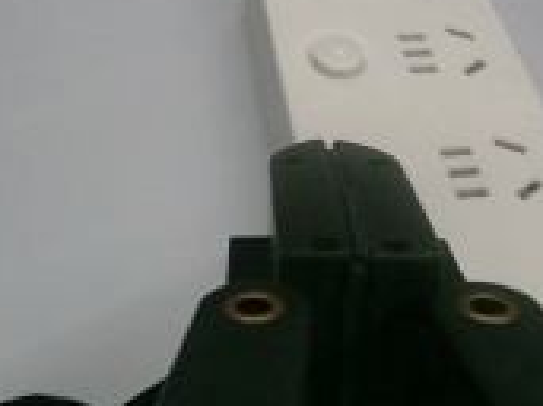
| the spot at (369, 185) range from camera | 9.7 centimetres |
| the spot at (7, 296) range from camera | 18.2 centimetres |
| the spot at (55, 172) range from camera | 20.8 centimetres |
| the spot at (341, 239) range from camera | 8.5 centimetres |
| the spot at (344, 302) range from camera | 8.3 centimetres |
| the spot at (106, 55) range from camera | 24.1 centimetres |
